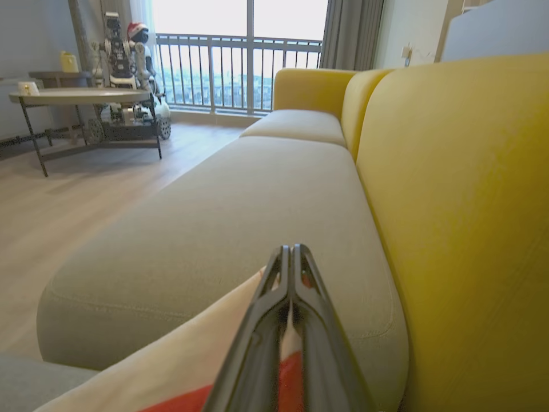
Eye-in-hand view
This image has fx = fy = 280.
Between the yellow sofa backrest at (492, 200) and pixel (203, 55), the greater distance from the camera belongs to pixel (203, 55).
The z-distance from the camera to pixel (84, 45) is two hundred forty-three centimetres.
Seen from the camera, of pixel (10, 333) and pixel (498, 367) the further one is pixel (10, 333).
Measured from the camera, the closer of pixel (134, 32) and pixel (408, 214) is pixel (408, 214).
From the viewpoint of this photo, pixel (333, 42) is two hundred fifty-three centimetres away.
